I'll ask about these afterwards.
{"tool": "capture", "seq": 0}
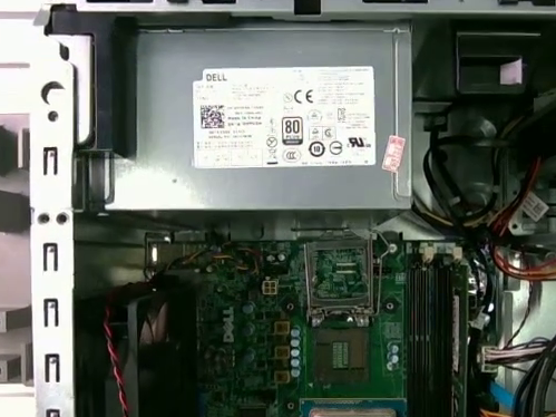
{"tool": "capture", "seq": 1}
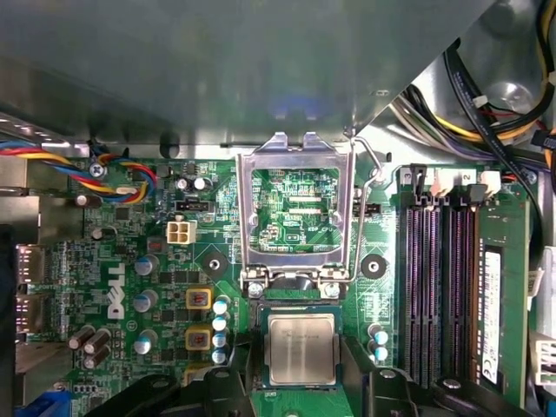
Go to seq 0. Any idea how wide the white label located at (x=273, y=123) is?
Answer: 4.2 cm
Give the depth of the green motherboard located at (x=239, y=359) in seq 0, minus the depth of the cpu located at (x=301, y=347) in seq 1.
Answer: 17.6 cm
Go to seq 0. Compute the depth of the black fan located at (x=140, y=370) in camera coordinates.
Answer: 19.1 cm
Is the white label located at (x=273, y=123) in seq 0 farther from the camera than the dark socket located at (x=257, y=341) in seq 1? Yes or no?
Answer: Yes
